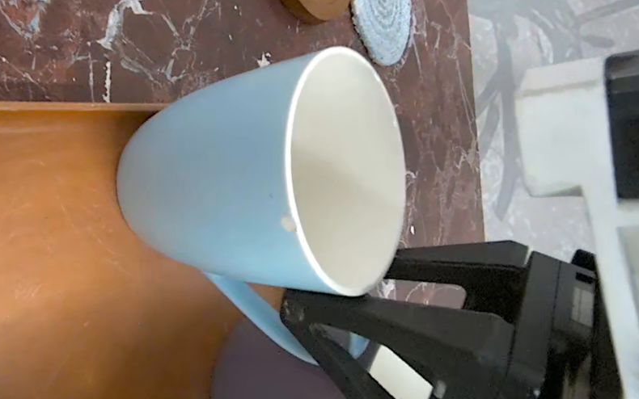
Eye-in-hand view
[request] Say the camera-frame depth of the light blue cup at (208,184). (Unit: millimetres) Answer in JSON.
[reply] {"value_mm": 188}
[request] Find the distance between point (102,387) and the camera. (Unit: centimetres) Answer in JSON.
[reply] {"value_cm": 22.8}
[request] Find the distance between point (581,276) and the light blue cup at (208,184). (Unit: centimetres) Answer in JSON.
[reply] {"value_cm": 13.5}
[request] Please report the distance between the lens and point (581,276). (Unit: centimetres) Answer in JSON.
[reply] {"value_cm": 22.5}
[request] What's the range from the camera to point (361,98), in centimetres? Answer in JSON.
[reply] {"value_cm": 22.6}
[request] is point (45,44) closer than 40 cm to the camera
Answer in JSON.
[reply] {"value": true}
